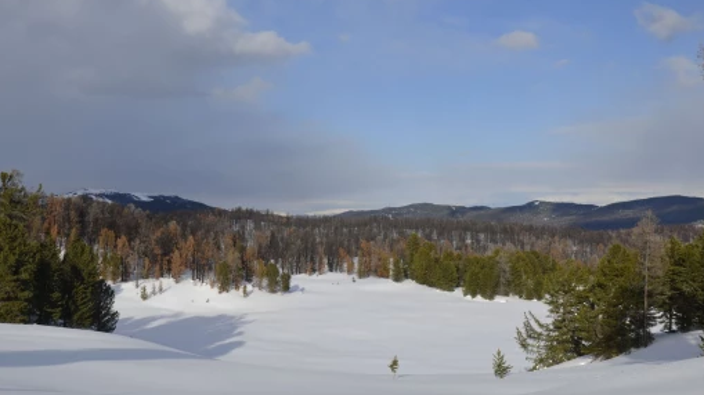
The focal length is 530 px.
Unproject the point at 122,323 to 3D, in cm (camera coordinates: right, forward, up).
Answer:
(-2788, 6222, -1534)

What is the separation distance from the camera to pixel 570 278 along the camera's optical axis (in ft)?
98.0

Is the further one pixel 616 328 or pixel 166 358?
pixel 616 328

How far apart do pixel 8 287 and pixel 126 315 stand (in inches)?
1820

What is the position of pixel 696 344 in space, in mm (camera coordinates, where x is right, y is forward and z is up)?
(16706, 26575, -7169)

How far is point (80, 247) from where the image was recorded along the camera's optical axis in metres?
35.6

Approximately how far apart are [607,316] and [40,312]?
106 ft

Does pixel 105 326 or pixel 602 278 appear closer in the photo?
pixel 602 278

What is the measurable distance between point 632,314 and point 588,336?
2732 mm

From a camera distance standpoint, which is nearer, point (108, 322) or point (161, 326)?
point (108, 322)

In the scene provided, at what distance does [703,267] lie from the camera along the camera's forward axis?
97.1ft

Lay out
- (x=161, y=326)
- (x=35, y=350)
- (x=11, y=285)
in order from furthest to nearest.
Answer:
(x=161, y=326), (x=11, y=285), (x=35, y=350)

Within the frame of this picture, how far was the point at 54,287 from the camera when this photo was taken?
3126cm

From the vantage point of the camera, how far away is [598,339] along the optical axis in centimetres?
2869

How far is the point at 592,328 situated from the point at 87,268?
102ft

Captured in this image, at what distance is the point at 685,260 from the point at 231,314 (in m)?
54.8

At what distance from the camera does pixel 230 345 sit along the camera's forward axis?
4708 centimetres

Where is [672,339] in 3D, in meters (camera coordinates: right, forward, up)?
(17.07, 29.08, -7.57)

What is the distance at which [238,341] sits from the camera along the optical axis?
162 feet

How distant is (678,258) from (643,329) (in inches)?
245

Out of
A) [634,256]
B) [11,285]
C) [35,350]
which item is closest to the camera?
[35,350]

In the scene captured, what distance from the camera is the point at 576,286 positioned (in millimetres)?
29741

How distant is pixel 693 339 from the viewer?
27.5 m
